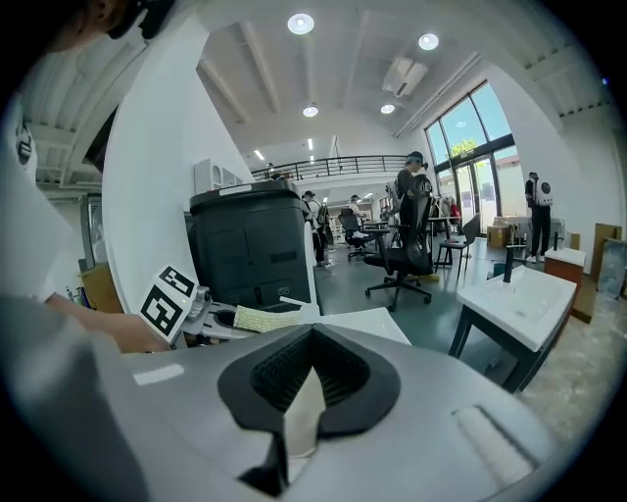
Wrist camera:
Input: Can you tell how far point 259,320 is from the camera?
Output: Approximately 21.7 centimeters
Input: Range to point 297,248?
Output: Approximately 64.1 centimeters
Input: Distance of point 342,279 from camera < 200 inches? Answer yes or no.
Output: Yes
